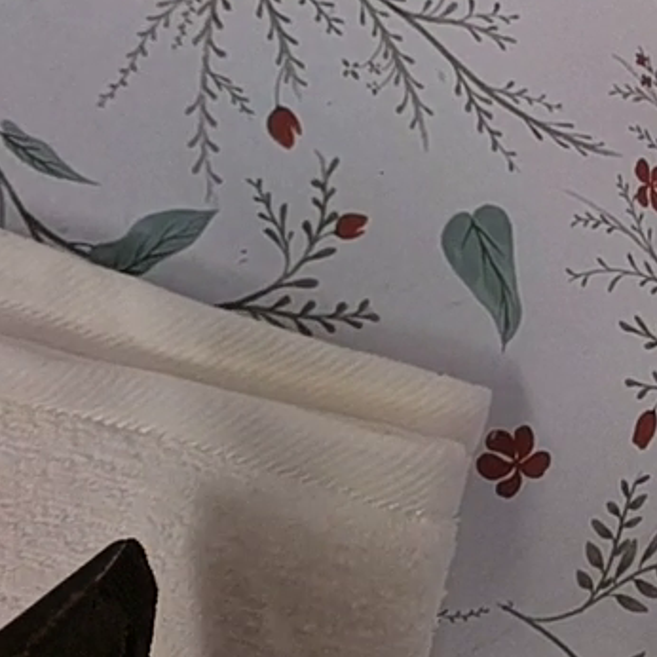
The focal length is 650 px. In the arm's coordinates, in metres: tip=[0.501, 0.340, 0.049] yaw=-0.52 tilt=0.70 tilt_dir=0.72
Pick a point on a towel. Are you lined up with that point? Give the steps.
Towel: at (289, 507)
Spot straight below the gripper: (387, 540)
Gap right in the picture: about -0.019 m
Gap up in the picture: about 0.007 m
Picture right, in the arm's axes = (cos(yaw), sin(yaw)) = (cos(-0.52), sin(-0.52)) = (0.868, -0.497)
Picture up, in the arm's axes = (-sin(yaw), cos(yaw)) = (0.497, 0.868)
Move = gap right * picture right + gap up * picture up = -0.019 * (0.868, -0.497) + 0.007 * (0.497, 0.868) = (-0.013, 0.016) m
Goal = tip + move = (0.501, 0.340) + (-0.013, 0.016) = (0.488, 0.356) m
Length of the move = sqrt((-0.013)^2 + 0.016^2) = 0.021 m
Lined up (within 0.02 m)? 0.021 >= 0.02, so no
